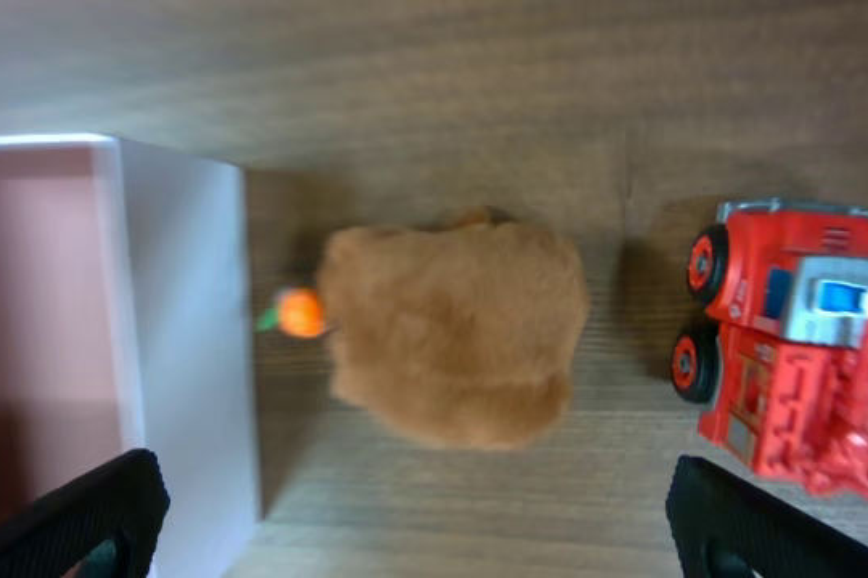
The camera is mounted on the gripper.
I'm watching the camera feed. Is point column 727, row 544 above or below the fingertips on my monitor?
below
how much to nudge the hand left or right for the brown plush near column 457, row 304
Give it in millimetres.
15 mm to the right
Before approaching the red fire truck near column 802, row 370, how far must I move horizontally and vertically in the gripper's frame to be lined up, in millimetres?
124 mm to the right and 22 mm down
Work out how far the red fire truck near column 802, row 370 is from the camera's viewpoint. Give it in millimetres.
166 mm
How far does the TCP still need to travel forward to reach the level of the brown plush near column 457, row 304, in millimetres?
98 mm
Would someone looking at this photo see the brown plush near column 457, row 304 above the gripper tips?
yes
